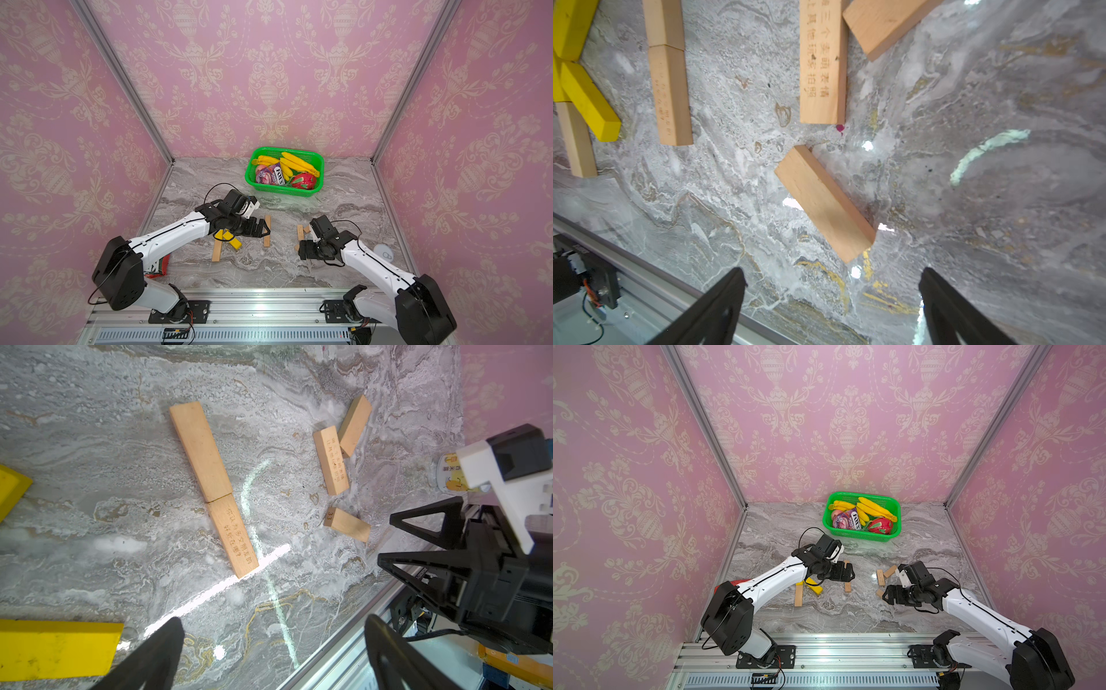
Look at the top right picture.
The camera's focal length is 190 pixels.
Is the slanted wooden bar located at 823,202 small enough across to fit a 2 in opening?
yes
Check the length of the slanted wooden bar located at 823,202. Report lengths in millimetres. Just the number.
75
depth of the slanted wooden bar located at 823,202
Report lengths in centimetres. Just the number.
12.3
